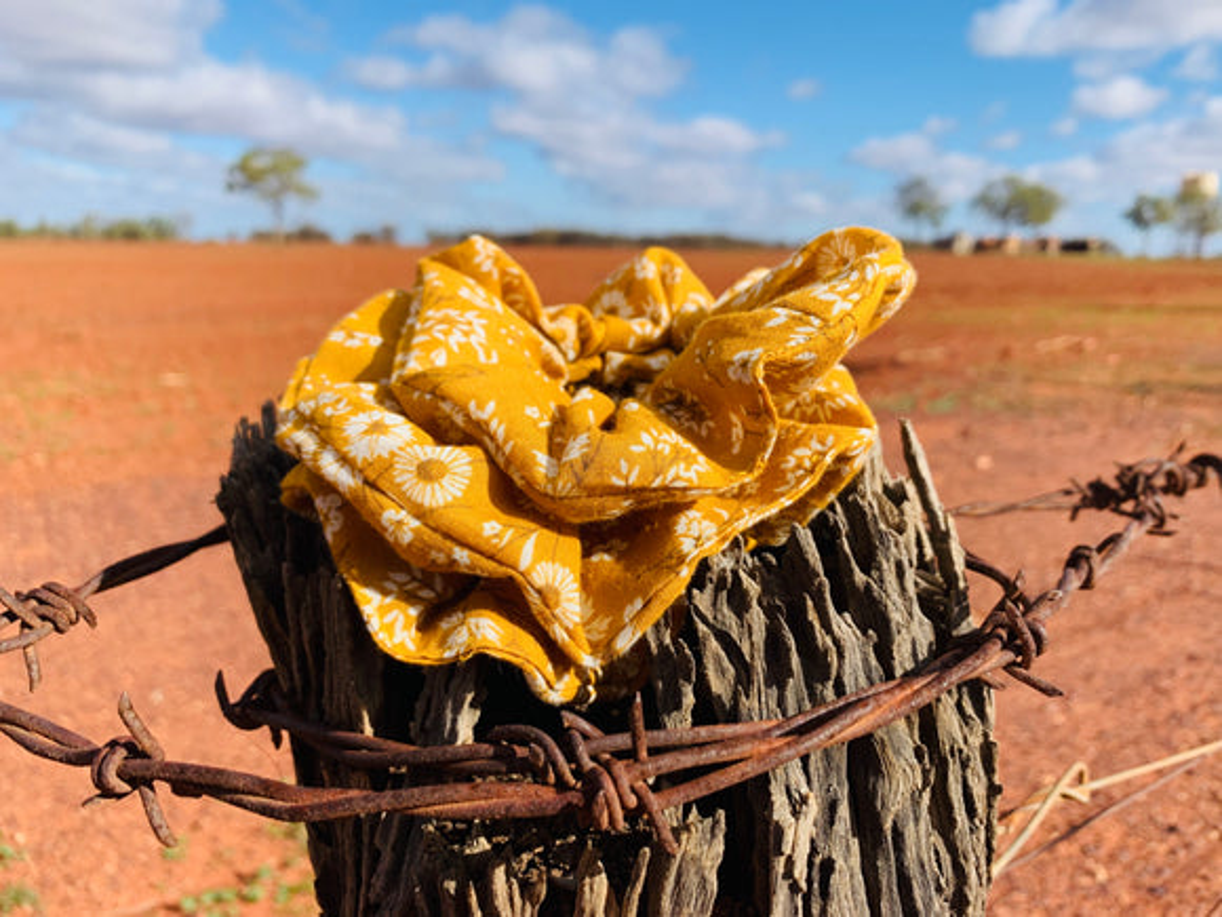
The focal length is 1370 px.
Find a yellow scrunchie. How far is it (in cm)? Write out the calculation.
Location: (576, 445)
Edge pixels: (323, 528), (911, 287)
Span in pixels = sqrt((911 - 323)^2 + (528 - 287)^2) = 635 px
Actual span: about 11.5 cm
Distance = focal length * actual span / span in pixels = 1370 * 11.5 / 635 = 24.8 cm
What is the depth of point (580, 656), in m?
0.234
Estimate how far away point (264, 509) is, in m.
0.278
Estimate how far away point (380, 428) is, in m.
0.250
